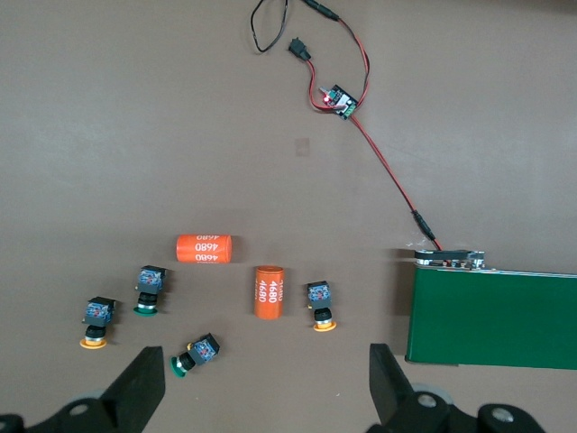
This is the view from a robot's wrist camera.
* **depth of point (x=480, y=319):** 21 inches
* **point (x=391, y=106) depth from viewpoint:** 23 inches
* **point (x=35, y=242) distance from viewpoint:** 23 inches
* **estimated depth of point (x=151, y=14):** 22 inches
